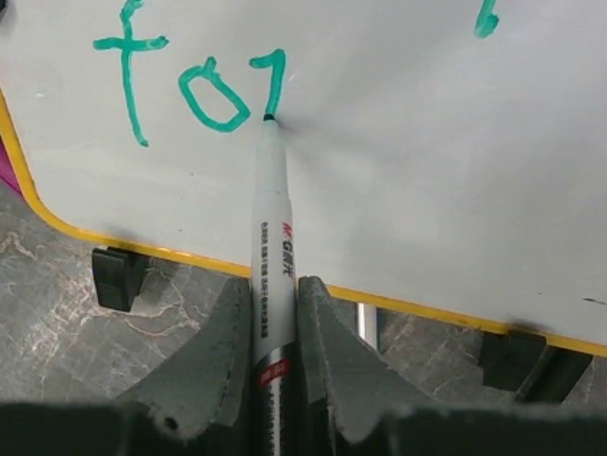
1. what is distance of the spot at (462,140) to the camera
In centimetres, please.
17.2 centimetres or so.
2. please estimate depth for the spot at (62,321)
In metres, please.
That's 0.264 metres.
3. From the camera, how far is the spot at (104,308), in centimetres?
It's about 26.3 centimetres away.
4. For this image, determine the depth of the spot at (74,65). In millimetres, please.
It's roughly 177 millimetres from the lens.
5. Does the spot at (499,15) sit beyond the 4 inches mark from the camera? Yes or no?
yes
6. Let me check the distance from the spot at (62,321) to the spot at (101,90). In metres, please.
Estimated: 0.123 metres.
